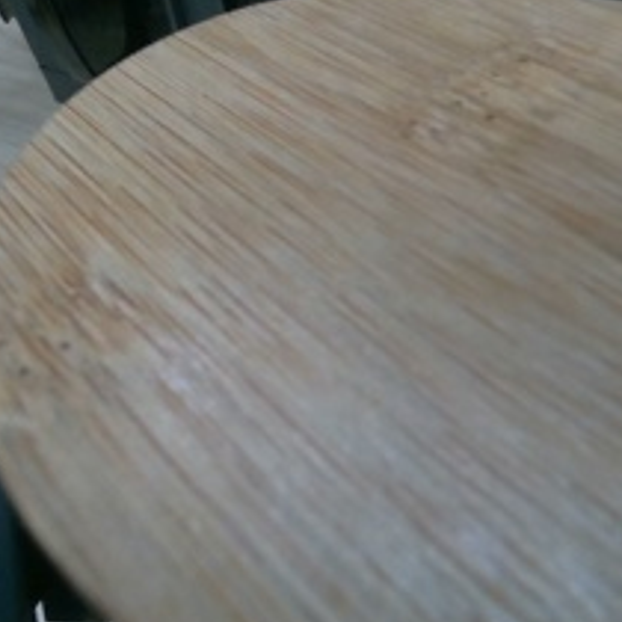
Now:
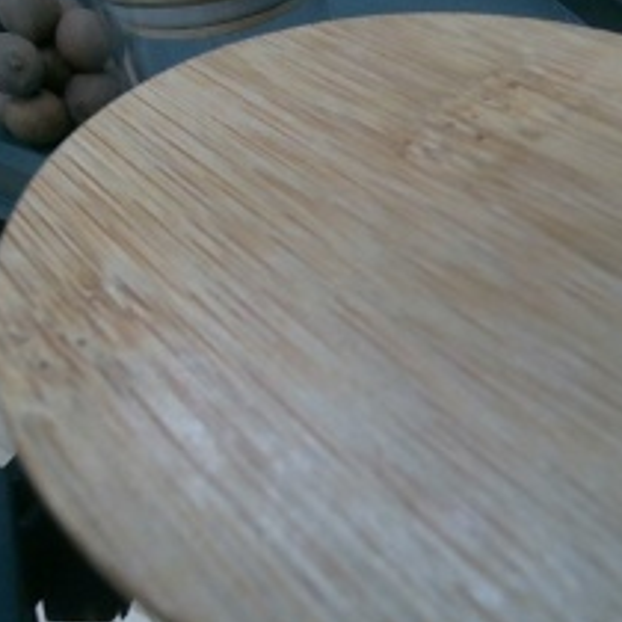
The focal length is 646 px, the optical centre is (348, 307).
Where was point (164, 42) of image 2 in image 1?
out of view
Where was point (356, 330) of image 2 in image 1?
moved
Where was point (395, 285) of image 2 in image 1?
moved
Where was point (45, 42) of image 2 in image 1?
out of view
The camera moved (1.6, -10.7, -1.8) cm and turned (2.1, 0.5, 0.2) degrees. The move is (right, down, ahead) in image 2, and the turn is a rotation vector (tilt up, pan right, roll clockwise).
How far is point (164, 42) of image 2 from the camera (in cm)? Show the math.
Same point in image 1: out of view, so can't triangulate
Estimated depth ≈ 16.5 cm
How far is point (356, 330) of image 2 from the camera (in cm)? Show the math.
Same point in image 1: it moved, so can't triangulate
Estimated depth ≈ 6.7 cm
